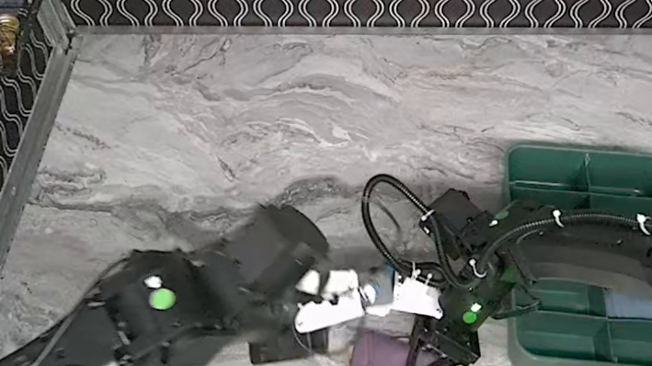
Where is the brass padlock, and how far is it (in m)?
(5, 23), 0.835 m
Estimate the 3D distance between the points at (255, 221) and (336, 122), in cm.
57.7
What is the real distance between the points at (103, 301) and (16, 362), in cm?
6.4
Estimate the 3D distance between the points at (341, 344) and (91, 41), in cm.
70.2
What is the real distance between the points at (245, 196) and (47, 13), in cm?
51.8
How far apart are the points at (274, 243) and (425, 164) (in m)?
0.562
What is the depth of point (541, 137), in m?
1.096
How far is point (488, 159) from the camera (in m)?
1.063
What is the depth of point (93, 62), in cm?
118.4
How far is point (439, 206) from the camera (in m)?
0.790
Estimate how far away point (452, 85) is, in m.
1.157
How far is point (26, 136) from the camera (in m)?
1.146
